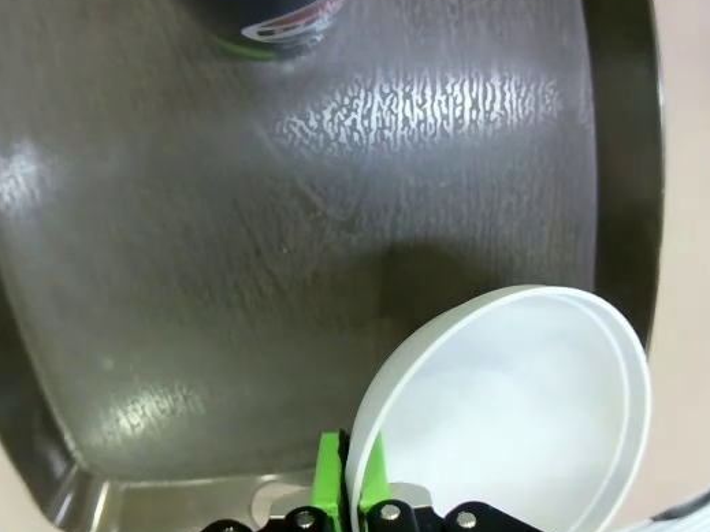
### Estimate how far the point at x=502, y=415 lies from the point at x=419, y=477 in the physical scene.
Approx. 3.4 centimetres.

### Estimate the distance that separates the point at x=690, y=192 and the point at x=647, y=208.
Approx. 5.5 centimetres.

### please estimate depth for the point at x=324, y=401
Approx. 20.8 centimetres.

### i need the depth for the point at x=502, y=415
Approx. 15.4 centimetres.

